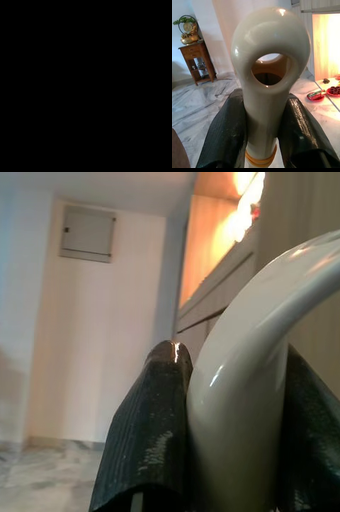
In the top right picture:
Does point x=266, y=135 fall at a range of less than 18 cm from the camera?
Yes.
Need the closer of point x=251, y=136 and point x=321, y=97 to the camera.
Point x=251, y=136 is nearer the lens.
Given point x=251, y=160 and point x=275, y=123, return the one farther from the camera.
Farther: point x=251, y=160
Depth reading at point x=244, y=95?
It's 6.7 cm away.
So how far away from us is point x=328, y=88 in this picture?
Approximately 142.7 cm.
